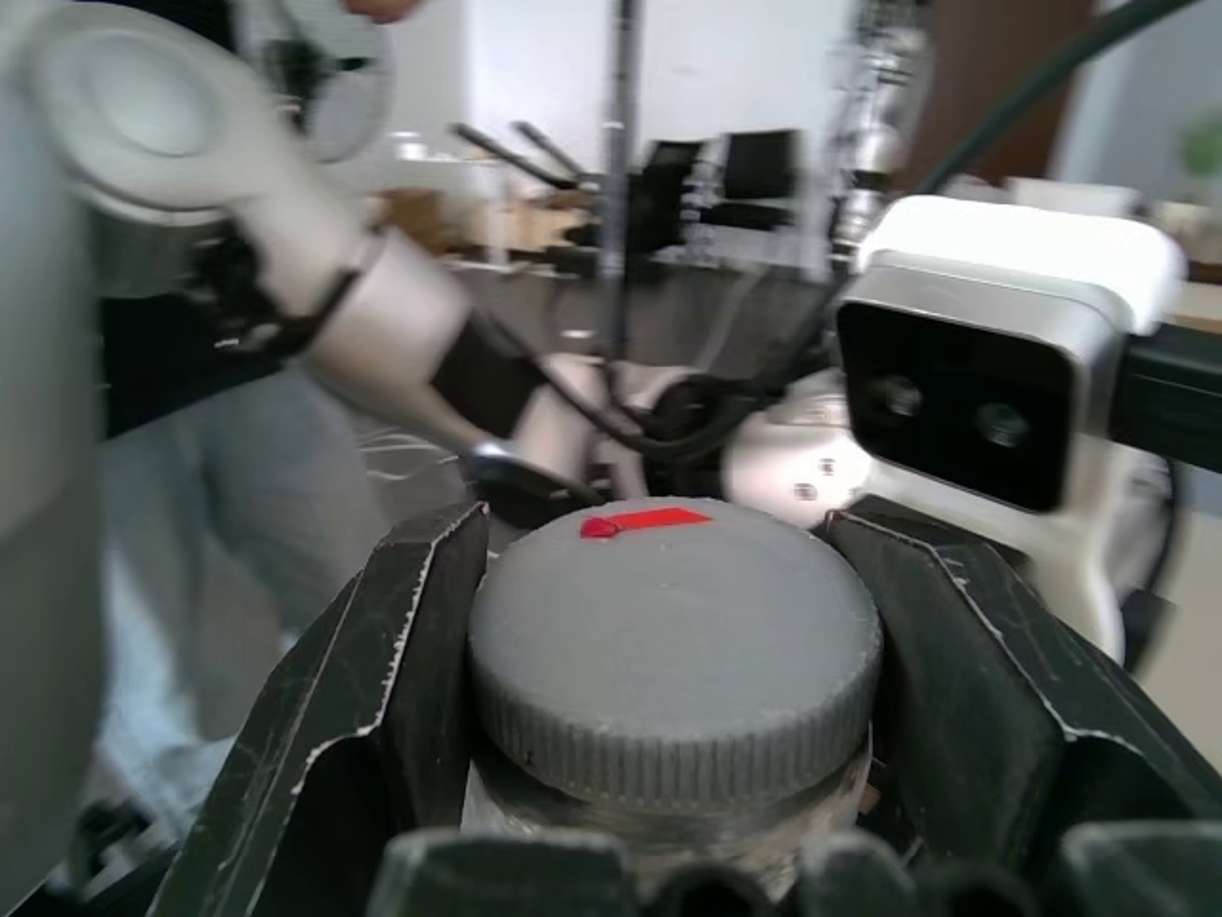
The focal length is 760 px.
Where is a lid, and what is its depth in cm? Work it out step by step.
Position in the image: (673, 629)
Endpoints: (471, 647), (877, 668)
Size in the image = √((877 − 471)² + (668 − 647)²) = 407 px
Real size ≈ 4.1 cm
Distance from the camera = focal length × real size ÷ size in the image = 760 × 4.1 ÷ 407 = 7.7 cm
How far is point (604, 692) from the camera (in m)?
0.071
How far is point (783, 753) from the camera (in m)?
0.068
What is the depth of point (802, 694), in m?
0.071
